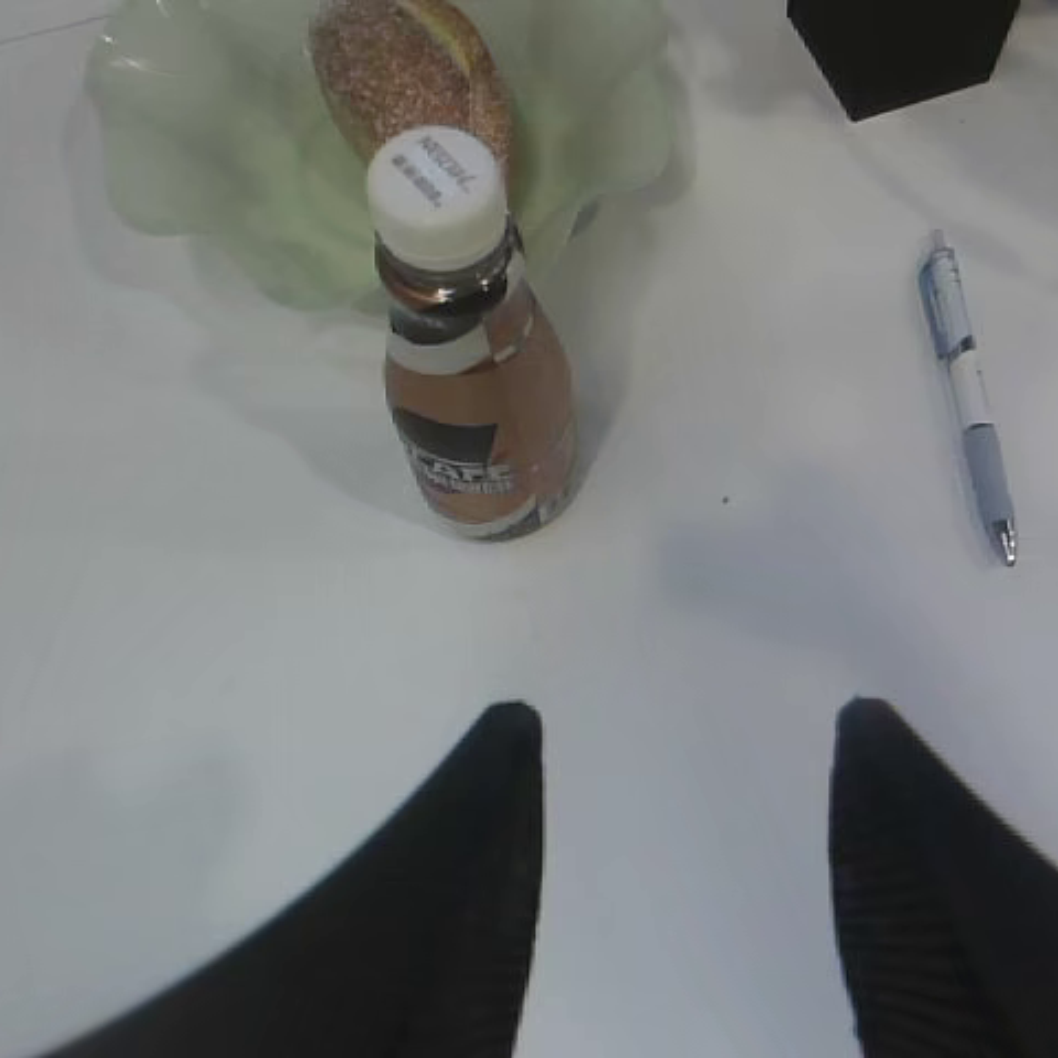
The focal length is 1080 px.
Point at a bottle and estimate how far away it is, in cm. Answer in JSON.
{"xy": [474, 364], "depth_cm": 29.8}
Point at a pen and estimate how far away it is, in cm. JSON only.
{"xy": [940, 281], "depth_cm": 43.9}
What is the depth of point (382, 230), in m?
0.260
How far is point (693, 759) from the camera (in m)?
0.363
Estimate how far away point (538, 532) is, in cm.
39.5
